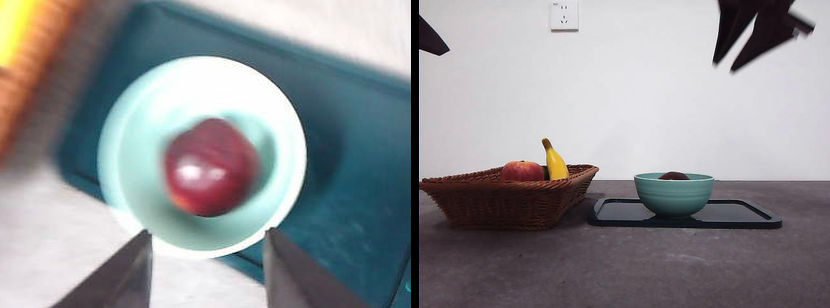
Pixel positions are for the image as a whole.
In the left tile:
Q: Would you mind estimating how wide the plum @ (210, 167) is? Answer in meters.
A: 0.059 meters.
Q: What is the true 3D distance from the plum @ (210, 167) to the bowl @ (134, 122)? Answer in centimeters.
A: 6.4 centimeters.
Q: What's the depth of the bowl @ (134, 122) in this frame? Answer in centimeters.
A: 31.7 centimeters.
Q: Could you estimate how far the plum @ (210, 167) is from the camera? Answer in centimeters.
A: 28.5 centimeters.
